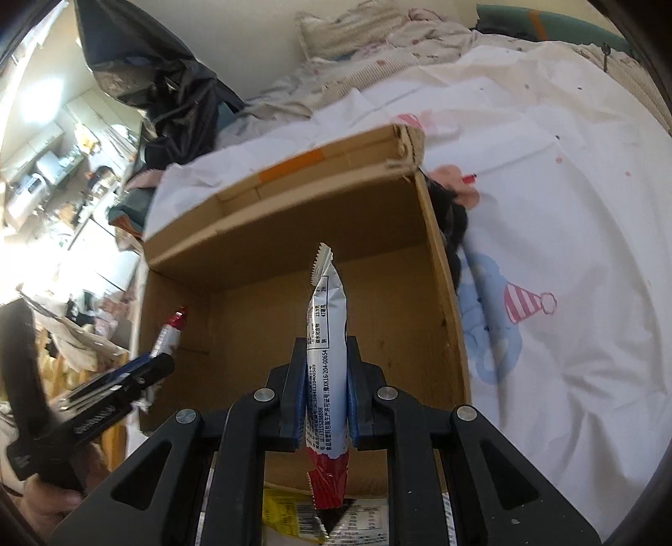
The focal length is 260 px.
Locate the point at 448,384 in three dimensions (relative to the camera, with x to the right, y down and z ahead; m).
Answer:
(0.096, 0.082, 0.173)

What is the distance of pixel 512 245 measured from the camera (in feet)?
0.651

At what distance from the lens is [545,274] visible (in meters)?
0.167

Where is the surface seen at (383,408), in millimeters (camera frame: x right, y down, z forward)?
(18, 40, 72)

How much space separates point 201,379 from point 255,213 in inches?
8.56

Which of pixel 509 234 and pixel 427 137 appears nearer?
pixel 509 234

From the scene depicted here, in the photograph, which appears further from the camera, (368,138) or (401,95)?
(401,95)

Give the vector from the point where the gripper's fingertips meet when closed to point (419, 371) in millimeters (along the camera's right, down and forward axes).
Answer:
(76, 38, 64)

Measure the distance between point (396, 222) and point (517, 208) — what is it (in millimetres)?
150

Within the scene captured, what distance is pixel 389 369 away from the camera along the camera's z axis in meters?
0.203

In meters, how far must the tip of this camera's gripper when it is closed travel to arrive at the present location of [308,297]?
0.132

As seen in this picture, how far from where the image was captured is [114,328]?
4.092 feet

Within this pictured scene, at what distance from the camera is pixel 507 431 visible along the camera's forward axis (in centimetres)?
13.1

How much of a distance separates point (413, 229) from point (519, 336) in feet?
0.418

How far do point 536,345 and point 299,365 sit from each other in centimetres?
18.6

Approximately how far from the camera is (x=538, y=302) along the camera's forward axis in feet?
0.533

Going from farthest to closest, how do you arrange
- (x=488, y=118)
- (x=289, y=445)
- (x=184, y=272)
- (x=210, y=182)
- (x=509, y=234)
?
(x=210, y=182) > (x=488, y=118) > (x=184, y=272) > (x=509, y=234) > (x=289, y=445)

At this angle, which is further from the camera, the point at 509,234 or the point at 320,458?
the point at 509,234

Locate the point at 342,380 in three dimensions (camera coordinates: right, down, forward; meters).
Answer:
(0.006, 0.037, 0.090)

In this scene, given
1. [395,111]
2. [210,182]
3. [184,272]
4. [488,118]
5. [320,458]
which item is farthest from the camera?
[210,182]

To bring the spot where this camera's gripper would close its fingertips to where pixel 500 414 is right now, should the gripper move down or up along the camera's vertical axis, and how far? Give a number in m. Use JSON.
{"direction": "down", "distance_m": 0.065}

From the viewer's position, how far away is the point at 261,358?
260 mm

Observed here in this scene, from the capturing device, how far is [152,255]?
249 mm

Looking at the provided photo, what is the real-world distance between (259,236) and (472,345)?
0.199 metres

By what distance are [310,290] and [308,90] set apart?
0.841m

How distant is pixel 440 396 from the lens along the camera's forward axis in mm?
173

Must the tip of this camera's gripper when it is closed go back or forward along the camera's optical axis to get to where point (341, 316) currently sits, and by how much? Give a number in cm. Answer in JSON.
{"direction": "back", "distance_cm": 3.0}
